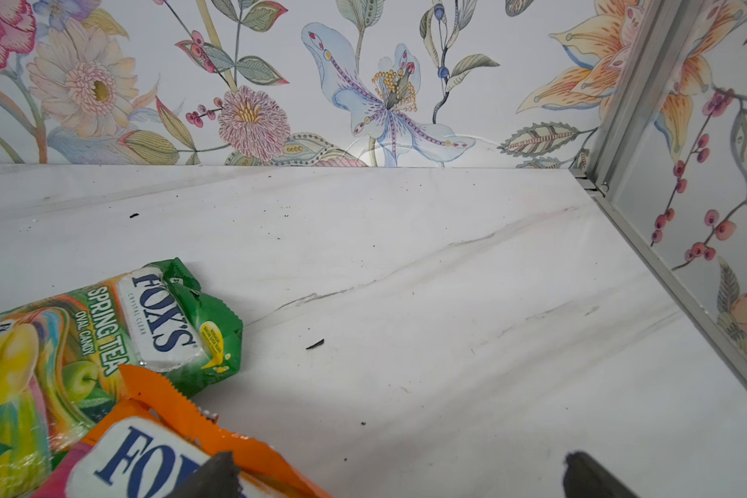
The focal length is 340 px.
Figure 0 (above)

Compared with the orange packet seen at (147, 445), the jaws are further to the right in the image.
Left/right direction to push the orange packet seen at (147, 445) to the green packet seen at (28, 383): left.
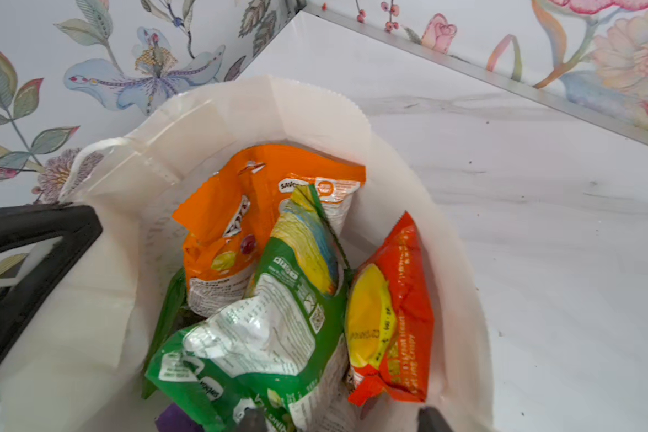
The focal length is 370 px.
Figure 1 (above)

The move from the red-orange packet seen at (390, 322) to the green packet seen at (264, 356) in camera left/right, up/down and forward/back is 6 cm left, 1 cm down and 1 cm back.
